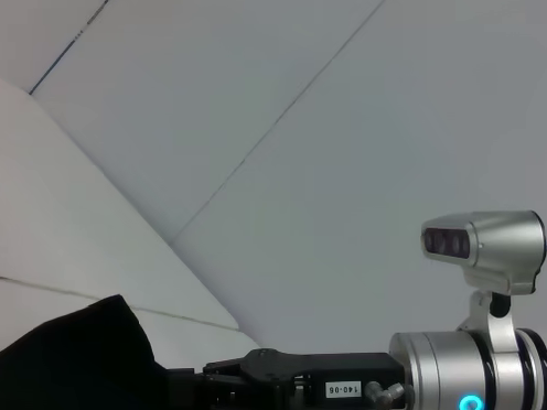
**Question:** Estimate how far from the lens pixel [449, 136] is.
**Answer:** Close to 0.905 m.

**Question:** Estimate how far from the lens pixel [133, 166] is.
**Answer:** Close to 1.050 m.

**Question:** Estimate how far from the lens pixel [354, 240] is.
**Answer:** Close to 0.911 m.

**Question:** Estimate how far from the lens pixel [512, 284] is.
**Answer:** Close to 0.431 m.

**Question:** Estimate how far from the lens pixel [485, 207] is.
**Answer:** Close to 0.869 m.

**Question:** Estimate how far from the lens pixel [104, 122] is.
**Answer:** Close to 1.084 m.

